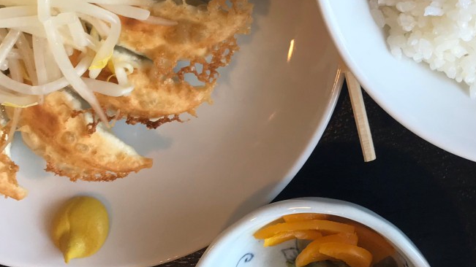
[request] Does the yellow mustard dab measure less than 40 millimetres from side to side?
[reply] yes
